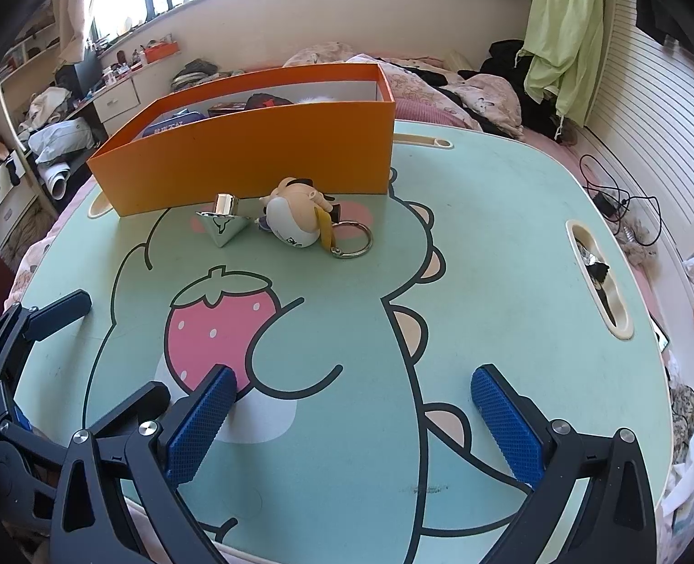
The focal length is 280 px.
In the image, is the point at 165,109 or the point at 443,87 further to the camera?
the point at 443,87

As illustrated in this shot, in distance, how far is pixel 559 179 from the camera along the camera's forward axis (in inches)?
8.21

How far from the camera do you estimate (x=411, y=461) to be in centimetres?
9.0

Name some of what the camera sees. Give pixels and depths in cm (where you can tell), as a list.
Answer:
- plush doll keychain [298, 217]: 13.1 cm
- silver triangular perfume bottle [223, 223]: 14.8 cm
- orange box [253, 155]: 15.2 cm
- metal ring [350, 239]
- mint-green table [490, 265]: 14.5 cm

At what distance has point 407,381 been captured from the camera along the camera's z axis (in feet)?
0.36

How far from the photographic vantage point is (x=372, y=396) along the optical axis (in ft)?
0.35

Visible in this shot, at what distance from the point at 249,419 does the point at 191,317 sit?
0.06 m

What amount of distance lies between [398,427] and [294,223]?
0.337 feet

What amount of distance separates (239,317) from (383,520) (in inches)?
4.38

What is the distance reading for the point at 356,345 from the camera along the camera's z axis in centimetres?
12.0

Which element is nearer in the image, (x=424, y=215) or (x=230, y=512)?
(x=230, y=512)

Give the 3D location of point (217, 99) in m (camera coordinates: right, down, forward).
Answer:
(-0.130, -0.183, 0.215)

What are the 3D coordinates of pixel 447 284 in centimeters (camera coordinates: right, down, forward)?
(5.2, 0.1, 13.8)

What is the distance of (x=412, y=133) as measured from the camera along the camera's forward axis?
0.792ft

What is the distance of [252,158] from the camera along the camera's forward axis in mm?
154

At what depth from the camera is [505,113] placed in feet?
1.92

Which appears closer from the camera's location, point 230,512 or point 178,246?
point 230,512

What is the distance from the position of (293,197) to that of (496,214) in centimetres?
13.5
